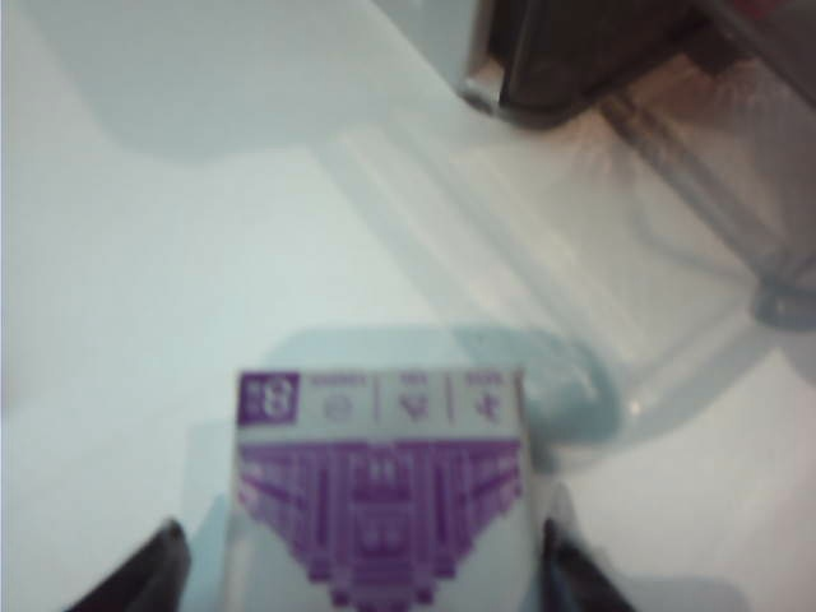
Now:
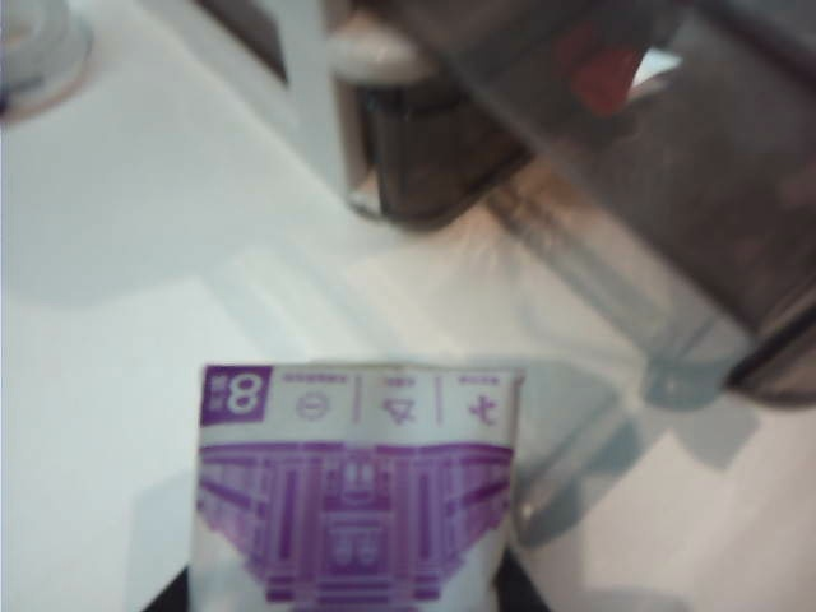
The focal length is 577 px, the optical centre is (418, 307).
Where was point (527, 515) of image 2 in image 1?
[634, 413]
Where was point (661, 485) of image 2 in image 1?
[766, 399]
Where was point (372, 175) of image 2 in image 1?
[491, 61]
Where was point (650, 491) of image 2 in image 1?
[756, 404]
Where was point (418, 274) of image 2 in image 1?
[530, 172]
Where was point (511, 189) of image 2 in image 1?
[626, 98]
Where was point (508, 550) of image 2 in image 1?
on the gripper
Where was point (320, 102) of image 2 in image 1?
out of view
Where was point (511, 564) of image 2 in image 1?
on the gripper
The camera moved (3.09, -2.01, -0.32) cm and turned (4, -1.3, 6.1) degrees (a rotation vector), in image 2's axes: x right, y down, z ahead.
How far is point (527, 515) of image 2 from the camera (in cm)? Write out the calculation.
Same point in image 1: (634, 413)
Lens distortion: small
Corrected for the turn = (634, 413) rotated by (-4, 1.3, -6.1) degrees = (665, 431)
Parallax in x = 665 − 527 = 138 px
Pixels from centre = 665 − 418 = 247 px
Depth = (focal length × move right − pixels from centre × move ahead) / parallax = (577 × 3.09 − 247 × (-0.32)) / 138 = (1782.93 − (-79.04)) / 138 = 1861.97 / 138 = 13.5 cm
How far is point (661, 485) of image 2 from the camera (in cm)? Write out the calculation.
Same point in image 1: (766, 399)
Lens distortion: small
Corrected for the turn = (766, 399) rotated by (-4, 1.3, -6.1) degrees = (798, 403)
Parallax in x = 798 − 661 = 137 px
Pixels from centre = 798 − 418 = 380 px
Depth = (focal length × move right − pixels from centre × move ahead) / parallax = (577 × 3.09 − 380 × (-0.32)) / 137 = (1782.93 − (-121.6)) / 137 = 1904.53 / 137 = 13.9 cm
